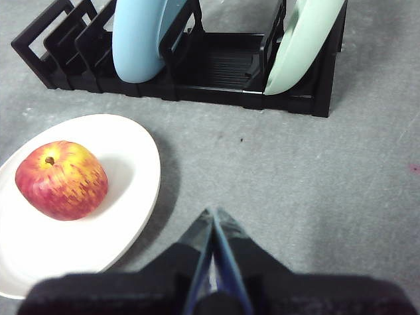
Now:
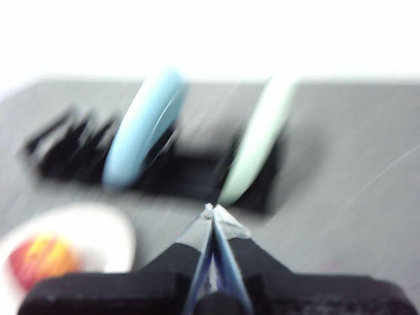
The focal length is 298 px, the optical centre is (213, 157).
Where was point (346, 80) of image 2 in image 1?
out of view
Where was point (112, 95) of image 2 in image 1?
out of view
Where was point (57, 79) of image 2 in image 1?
out of view
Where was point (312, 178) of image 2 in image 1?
[389, 57]
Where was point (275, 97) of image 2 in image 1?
out of view
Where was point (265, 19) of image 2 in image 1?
out of view
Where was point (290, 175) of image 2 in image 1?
[358, 55]
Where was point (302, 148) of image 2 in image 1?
[374, 16]
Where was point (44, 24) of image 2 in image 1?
out of view
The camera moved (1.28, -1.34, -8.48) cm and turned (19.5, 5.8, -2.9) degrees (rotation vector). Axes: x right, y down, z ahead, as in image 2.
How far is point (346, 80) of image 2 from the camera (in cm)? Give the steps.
In image 1: out of view, so can't triangulate
Estimated depth ≈ 70.4 cm
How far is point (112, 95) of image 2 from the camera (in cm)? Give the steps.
In image 1: out of view, so can't triangulate
Estimated depth ≈ 79.9 cm
